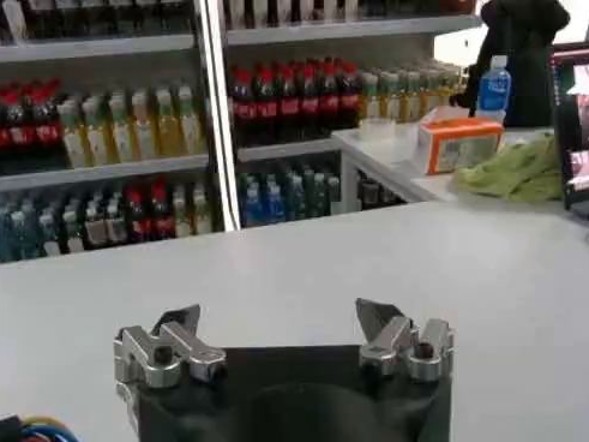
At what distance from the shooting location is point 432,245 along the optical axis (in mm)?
418

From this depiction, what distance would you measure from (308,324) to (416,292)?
104mm

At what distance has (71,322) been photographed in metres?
0.34

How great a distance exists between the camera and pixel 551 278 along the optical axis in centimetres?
37.0

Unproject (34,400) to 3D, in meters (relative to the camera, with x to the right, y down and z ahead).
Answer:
(-0.186, 0.128, 0.268)

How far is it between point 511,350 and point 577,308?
84 mm

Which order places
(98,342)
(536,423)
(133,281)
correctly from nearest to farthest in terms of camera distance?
(536,423)
(98,342)
(133,281)

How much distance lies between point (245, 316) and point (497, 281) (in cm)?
22.8

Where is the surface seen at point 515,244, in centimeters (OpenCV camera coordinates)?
(22.4, 2.4, 41.6)

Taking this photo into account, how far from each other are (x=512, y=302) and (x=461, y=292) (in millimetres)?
41

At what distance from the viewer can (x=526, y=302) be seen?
34.4 cm

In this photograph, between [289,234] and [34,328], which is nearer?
[34,328]

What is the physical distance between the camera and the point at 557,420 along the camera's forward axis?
252 millimetres

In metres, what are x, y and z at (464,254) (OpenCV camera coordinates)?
(0.169, 0.033, 0.404)

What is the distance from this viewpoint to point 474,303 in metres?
0.34

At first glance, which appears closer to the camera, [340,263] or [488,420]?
[488,420]

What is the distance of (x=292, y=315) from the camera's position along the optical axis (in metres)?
0.34

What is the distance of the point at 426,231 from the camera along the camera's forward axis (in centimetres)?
44.3

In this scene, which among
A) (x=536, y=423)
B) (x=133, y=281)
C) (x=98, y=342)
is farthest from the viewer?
(x=133, y=281)

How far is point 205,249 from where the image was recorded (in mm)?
427

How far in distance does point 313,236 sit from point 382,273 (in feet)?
0.30

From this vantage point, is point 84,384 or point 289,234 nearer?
point 84,384

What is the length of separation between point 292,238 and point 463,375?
0.709 feet
